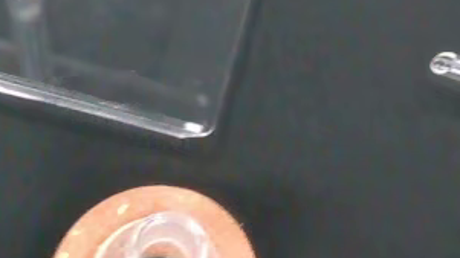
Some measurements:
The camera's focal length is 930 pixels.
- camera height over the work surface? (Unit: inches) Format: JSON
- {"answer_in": 16}
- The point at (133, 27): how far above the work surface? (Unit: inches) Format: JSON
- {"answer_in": 0}
